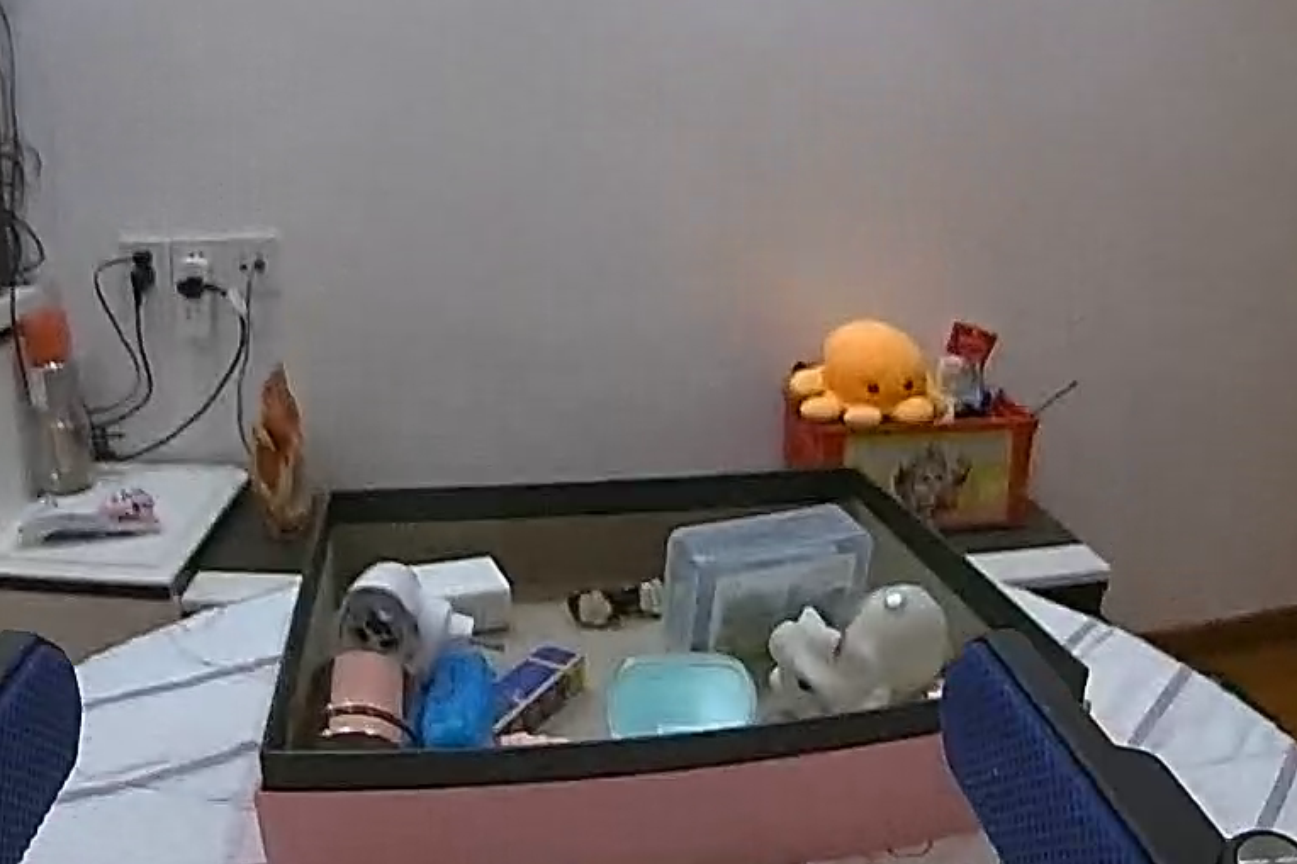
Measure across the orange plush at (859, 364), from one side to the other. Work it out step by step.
Actual size ≈ 14.1 cm
Opposite edges: (857, 319), (864, 426)
Size in pixels = √((864 − 857)² + (426 − 319)²) = 107 px
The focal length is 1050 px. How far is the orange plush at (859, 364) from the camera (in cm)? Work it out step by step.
Depth = focal length × actual size / size in pixels = 1050 × 14.1 / 107 = 138.4 cm
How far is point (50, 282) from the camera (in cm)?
149.0
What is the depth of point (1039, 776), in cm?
8.3
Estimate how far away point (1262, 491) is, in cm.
153.8
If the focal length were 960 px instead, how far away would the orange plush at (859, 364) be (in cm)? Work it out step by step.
Depth = focal length × actual size / size in pixels = 960 × 14.1 / 107 = 126.5 cm
